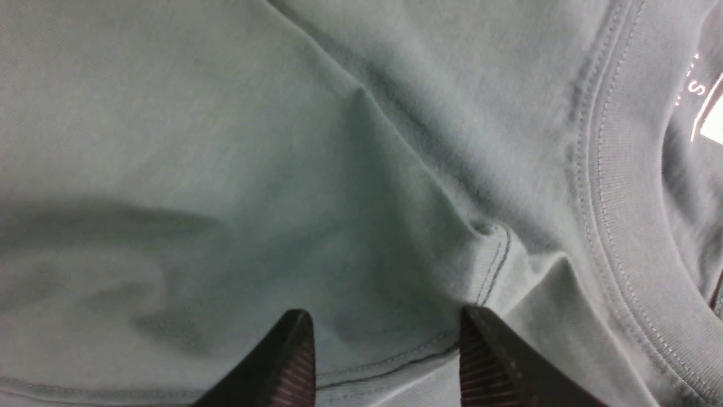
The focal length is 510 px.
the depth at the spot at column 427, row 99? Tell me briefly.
About 15.4 cm from the camera.
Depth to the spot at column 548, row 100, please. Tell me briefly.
Roughly 15.6 cm.
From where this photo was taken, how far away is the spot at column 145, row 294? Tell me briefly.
Roughly 15.5 cm.
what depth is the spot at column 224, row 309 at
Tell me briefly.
The camera is 15.6 cm from the spot at column 224, row 309.
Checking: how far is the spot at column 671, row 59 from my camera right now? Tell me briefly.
Somewhere near 15.4 cm.
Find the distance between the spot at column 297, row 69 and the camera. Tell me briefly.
I'd say 15.0 cm.
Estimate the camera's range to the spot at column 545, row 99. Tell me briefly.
About 15.6 cm.
